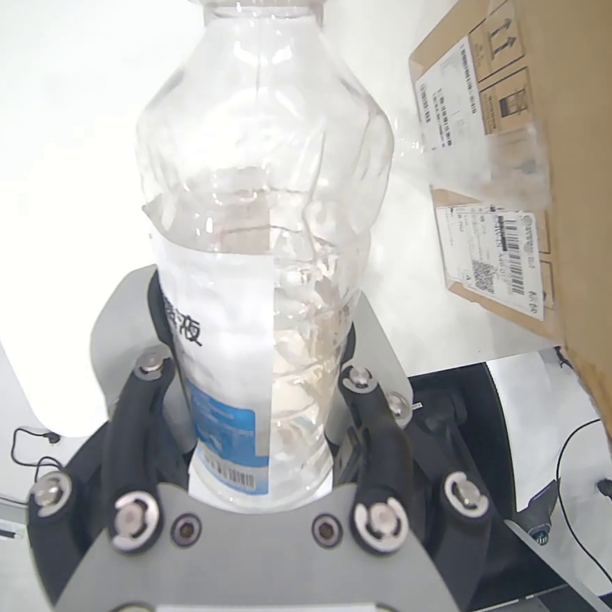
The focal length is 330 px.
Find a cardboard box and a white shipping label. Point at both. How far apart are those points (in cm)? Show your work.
Cardboard box: at (518, 116), depth: about 18.8 cm
White shipping label: at (447, 93), depth: about 25.5 cm
Gap across the image: about 5.4 cm
Depth gap = 25.5 - 18.8 = 6.7 cm
Straight-line distance = sqrt(gap across the image^2 + depth gap^2) = sqrt(5.4^2 + 6.7^2) = 8.6 cm
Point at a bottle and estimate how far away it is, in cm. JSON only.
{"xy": [271, 108], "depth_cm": 6.8}
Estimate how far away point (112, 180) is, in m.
0.343
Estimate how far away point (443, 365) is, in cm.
38.7
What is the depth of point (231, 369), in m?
0.087
